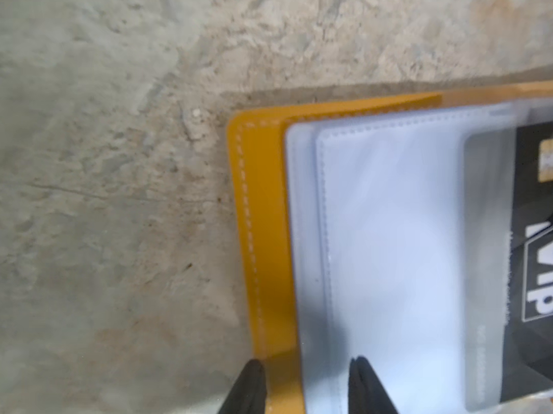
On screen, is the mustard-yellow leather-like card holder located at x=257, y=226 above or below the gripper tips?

above

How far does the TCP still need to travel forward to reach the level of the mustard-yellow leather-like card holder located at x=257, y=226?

1.0 centimetres

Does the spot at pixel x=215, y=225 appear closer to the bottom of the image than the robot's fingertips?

no

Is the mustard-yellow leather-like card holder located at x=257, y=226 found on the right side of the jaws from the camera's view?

no

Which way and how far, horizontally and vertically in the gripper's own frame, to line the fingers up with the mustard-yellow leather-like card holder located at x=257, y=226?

left by 1.3 centimetres / up by 3.8 centimetres

